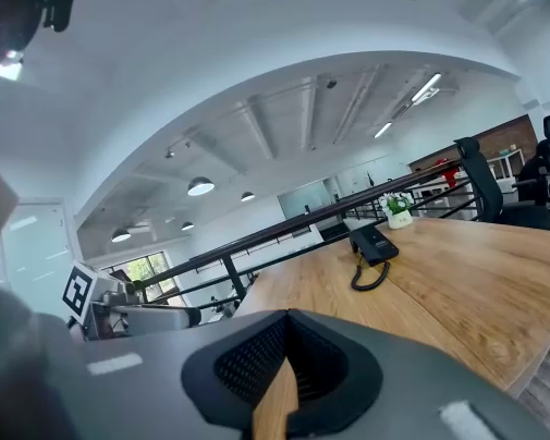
How far does the telephone seen at (375, 244) lie from the point of view of this shot? Measure in m. Digits only.
=> 0.6
Can you tell how far the spot at (352, 111) is from the camera? Measure in m. Digits only.
=> 4.2
Of the two, the spot at (265, 96) and the spot at (331, 161), which is closest to the camera?
=> spot at (265, 96)
Camera distance of the spot at (227, 239)? Measure in m. Digits only.
=> 6.2
How far is the spot at (432, 146) from me, looking through this camera? Measure in m. Digits only.
=> 3.5
